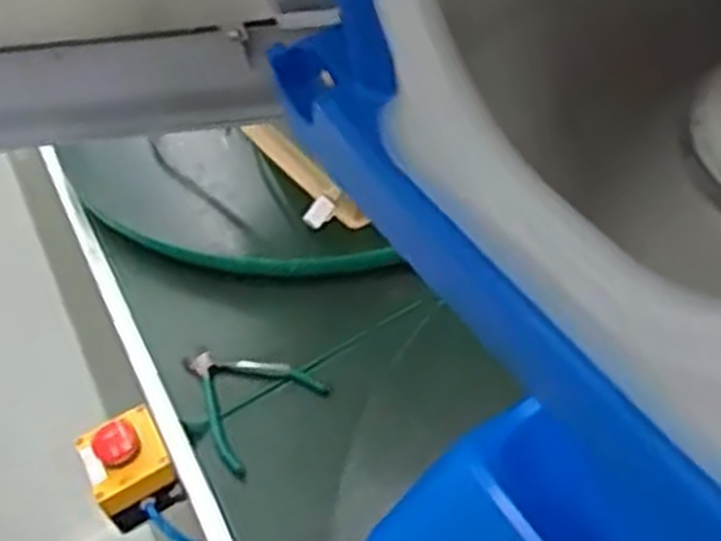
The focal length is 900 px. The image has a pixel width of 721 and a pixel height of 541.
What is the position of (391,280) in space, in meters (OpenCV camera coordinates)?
(0.036, 0.008, 0.978)

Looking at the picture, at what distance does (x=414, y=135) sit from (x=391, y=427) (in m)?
0.547

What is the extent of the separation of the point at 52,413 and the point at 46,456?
81 mm

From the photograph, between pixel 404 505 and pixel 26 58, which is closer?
pixel 26 58

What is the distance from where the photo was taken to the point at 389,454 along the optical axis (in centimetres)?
81.9

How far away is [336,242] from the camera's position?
3.091 feet

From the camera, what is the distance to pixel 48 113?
0.483m

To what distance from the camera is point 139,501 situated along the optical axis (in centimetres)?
92.1

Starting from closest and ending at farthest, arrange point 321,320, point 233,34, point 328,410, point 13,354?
1. point 233,34
2. point 328,410
3. point 321,320
4. point 13,354

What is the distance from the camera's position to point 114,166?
1064 mm

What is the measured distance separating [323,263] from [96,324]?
99.7 centimetres

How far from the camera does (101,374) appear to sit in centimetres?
185.0

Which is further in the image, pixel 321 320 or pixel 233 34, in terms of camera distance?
pixel 321 320

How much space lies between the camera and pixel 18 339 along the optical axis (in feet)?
6.196

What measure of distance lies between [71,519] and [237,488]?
926 mm

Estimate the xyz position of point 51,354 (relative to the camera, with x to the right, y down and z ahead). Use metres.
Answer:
(-0.562, 0.145, 1.875)

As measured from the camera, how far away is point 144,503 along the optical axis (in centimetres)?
95.3

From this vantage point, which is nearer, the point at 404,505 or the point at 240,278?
the point at 404,505

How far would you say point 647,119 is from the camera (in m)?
0.356

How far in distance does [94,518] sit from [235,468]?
0.895m

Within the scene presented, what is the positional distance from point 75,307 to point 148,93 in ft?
4.612

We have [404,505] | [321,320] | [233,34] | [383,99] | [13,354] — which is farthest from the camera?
[13,354]

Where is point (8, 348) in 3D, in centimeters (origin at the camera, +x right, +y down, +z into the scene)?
(-64.0, 13.2, 188.5)
